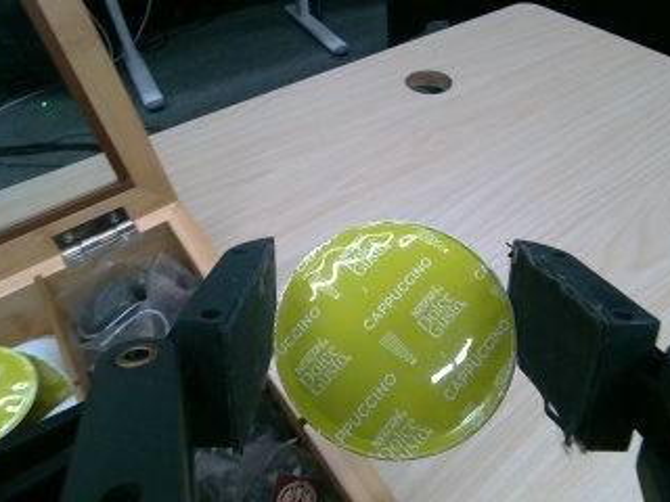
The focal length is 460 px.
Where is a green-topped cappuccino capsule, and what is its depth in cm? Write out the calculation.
Pixel: (394, 344)
Endpoints: (275, 340), (514, 340)
Apparent span = 514 − 275 = 239 px
Actual span ≈ 4.5 cm
Depth = focal length × actual span / apparent span = 460 × 4.5 / 239 = 8.7 cm
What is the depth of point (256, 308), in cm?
8.3
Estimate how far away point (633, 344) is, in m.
0.069
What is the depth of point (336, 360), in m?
0.083
